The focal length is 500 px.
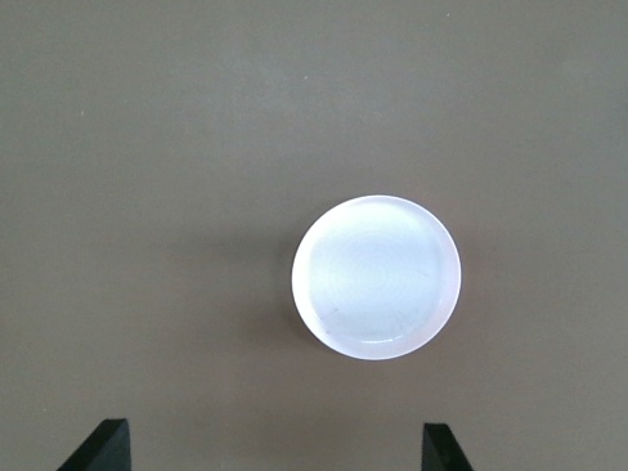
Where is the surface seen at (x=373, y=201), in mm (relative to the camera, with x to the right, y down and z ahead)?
(64, -36, 538)

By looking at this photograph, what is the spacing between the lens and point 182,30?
1.718 feet

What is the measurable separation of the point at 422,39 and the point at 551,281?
1.001 ft

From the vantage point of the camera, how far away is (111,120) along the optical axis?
536mm

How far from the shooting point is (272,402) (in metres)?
0.585

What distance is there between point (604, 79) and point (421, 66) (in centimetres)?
19.7

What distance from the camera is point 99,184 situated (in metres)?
0.546

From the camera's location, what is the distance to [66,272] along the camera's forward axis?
22.03 inches

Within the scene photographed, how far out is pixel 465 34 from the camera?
0.527 m

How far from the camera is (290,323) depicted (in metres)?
0.571

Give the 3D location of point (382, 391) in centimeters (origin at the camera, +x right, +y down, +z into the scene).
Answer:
(8.2, 18.6, 58.5)

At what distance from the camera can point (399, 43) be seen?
0.528 metres

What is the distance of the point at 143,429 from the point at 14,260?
246 millimetres

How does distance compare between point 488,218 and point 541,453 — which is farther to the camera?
point 541,453

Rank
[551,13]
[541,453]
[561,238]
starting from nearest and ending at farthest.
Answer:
1. [551,13]
2. [561,238]
3. [541,453]

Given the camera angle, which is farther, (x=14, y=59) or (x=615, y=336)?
(x=615, y=336)

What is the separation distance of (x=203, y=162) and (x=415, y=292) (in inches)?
10.80

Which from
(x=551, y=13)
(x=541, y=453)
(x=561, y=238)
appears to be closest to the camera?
(x=551, y=13)

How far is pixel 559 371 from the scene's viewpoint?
22.96 inches

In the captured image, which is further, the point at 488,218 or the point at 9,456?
the point at 9,456

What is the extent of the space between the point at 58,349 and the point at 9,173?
0.206 m

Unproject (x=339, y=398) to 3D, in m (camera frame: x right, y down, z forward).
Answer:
(0.030, 0.194, 0.585)

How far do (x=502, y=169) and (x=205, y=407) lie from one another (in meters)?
0.438
